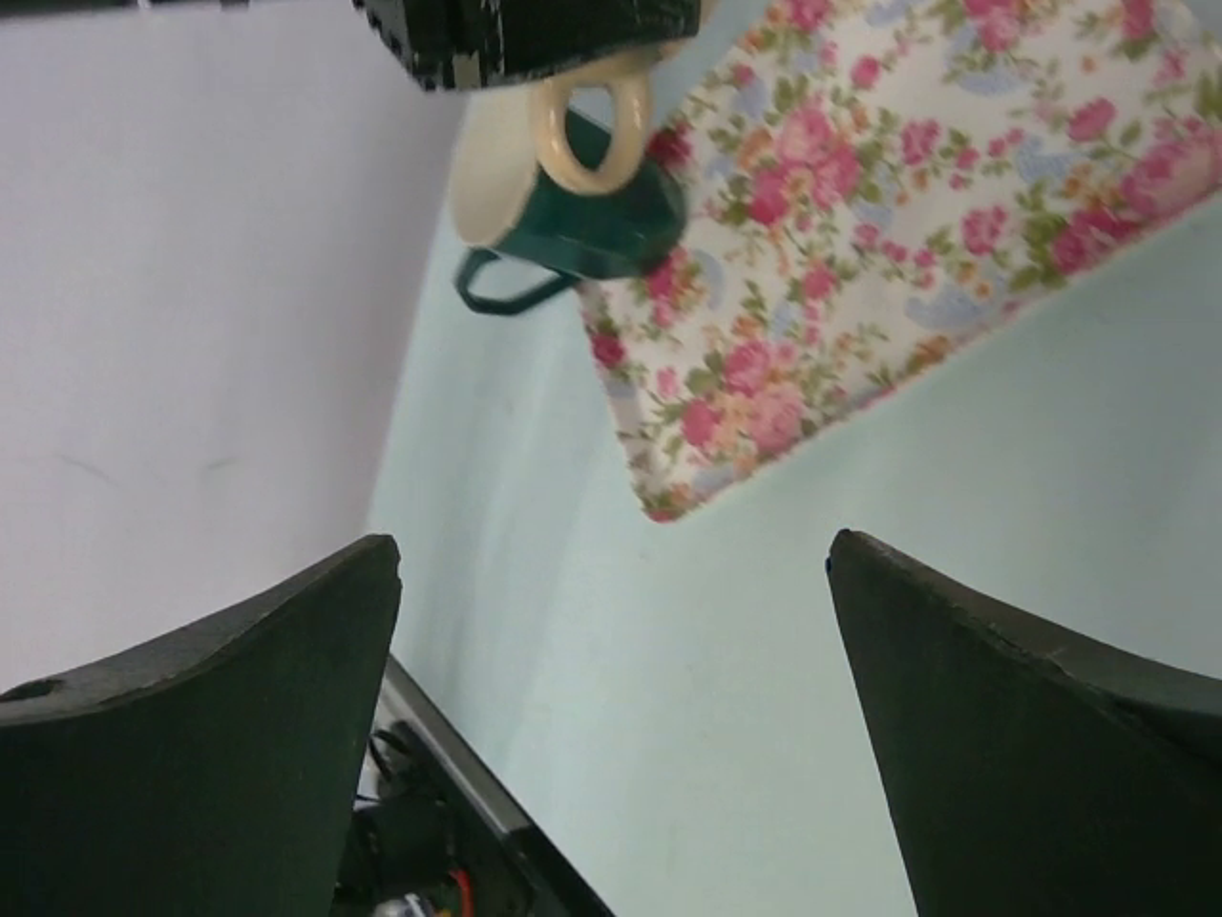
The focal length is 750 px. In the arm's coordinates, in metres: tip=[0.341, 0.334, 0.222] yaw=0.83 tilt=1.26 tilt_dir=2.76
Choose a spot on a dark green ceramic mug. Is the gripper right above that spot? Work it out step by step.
Dark green ceramic mug: pixel (510, 211)
Going straight down, the gripper lands at: (1006, 582)
Offset right in the picture ≈ -0.156 m
Offset up in the picture ≈ 0.175 m
Picture right, in the arm's axes = (cos(yaw), sin(yaw)) = (cos(0.83), sin(0.83)) = (0.675, 0.738)
Picture up, in the arm's axes = (-sin(yaw), cos(yaw)) = (-0.738, 0.675)
Move = offset right × picture right + offset up × picture up = -0.156 × (0.675, 0.738) + 0.175 × (-0.738, 0.675) = (-0.234, 0.003) m
Target = tip + move = (0.341, 0.334) + (-0.234, 0.003) = (0.107, 0.337) m
Length of the move = √((-0.234)² + 0.003²) = 0.234 m
Lined up (within 0.02 m)? 0.234 ≥ 0.02, so no
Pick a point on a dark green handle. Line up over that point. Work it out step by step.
Dark green handle: pixel (478, 258)
Going straight down, the gripper lands at: (1006, 582)
Offset right in the picture ≈ -0.207 m
Offset up in the picture ≈ 0.174 m
Picture right, in the arm's axes = (cos(yaw), sin(yaw)) = (cos(0.83), sin(0.83)) = (0.675, 0.738)
Picture up, in the arm's axes = (-sin(yaw), cos(yaw)) = (-0.738, 0.675)
Move = offset right × picture right + offset up × picture up = -0.207 × (0.675, 0.738) + 0.174 × (-0.738, 0.675) = (-0.268, -0.035) m
Target = tip + move = (0.341, 0.334) + (-0.268, -0.035) = (0.073, 0.299) m
Length of the move = √((-0.268)² + (-0.035)²) = 0.270 m
Lined up to begin with (within 0.02 m)? 0.270 ≥ 0.02, so no
